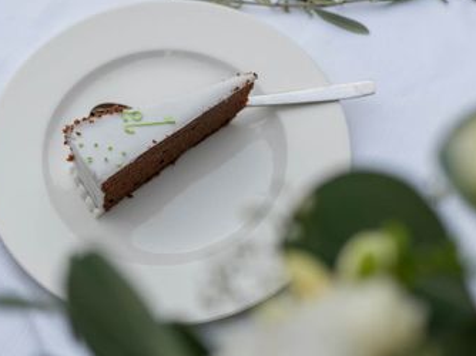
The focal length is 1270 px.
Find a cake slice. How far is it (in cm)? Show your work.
Position in the image: (147, 138)
Edge pixels: (74, 173), (255, 79)
Size in pixels = sqrt((255 - 74)**2 + (173 - 79)**2) = 204 px
True size ~ 14.2 cm
Depth = focal length * true size / size in pixels = 1270 * 14.2 / 204 = 88.4 cm
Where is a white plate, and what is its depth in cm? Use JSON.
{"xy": [184, 192], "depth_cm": 89.2}
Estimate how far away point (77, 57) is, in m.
0.939
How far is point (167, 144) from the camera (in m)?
0.891
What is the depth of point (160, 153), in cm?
89.3
